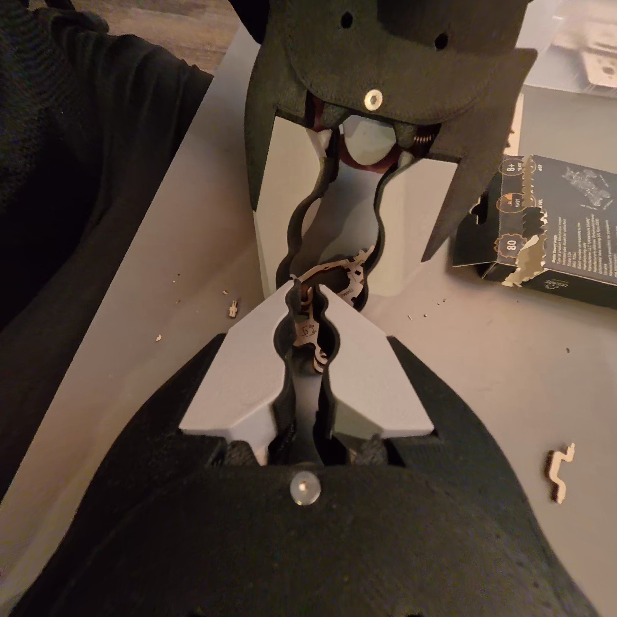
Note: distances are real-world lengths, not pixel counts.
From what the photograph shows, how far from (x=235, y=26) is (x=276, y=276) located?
2146mm

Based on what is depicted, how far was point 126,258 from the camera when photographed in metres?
0.18

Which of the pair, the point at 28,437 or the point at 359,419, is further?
the point at 28,437

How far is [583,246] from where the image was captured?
0.16m

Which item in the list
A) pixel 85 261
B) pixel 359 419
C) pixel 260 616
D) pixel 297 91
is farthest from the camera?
pixel 85 261

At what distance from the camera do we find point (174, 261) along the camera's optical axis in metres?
0.18

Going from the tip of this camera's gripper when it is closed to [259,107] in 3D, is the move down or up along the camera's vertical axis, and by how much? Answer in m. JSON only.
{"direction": "up", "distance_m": 0.067}

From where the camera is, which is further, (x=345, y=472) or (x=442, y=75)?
(x=442, y=75)

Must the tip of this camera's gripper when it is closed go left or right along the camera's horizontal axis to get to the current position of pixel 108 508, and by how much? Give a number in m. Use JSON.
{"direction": "left", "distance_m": 0.039}

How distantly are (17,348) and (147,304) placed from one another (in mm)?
77

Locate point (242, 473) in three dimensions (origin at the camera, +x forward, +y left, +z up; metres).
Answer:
(0.051, 0.013, -0.033)

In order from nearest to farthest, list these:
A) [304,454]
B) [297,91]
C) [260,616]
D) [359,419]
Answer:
1. [260,616]
2. [359,419]
3. [297,91]
4. [304,454]

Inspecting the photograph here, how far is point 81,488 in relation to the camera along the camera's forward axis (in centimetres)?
13.2

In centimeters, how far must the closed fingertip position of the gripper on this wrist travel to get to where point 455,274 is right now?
10.9

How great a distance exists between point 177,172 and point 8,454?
0.686 feet

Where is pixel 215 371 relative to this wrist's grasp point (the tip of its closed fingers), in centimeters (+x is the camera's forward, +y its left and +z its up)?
(-7.4, 2.9, -3.4)

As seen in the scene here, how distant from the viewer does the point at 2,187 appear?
0.480ft

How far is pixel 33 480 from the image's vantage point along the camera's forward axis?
132 mm

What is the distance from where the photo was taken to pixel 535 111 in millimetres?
250

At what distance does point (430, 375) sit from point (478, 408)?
105 millimetres

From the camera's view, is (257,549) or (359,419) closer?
(257,549)

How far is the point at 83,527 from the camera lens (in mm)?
47

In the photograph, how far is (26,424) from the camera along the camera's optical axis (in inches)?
5.76

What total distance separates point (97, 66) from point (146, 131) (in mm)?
84

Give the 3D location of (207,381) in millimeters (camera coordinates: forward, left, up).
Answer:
(75, 29, -21)

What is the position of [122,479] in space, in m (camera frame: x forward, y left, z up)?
(0.054, 0.039, -0.035)

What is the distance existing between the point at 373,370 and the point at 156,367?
135 millimetres
